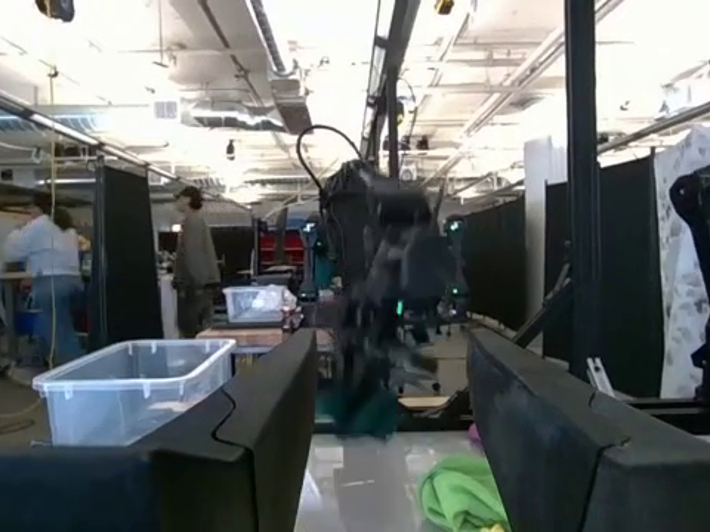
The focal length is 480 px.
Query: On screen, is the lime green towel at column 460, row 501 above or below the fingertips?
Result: below
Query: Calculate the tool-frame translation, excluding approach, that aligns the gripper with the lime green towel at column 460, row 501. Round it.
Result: right 9 centimeters, down 31 centimeters
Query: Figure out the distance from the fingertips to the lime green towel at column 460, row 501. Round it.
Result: 42 centimeters
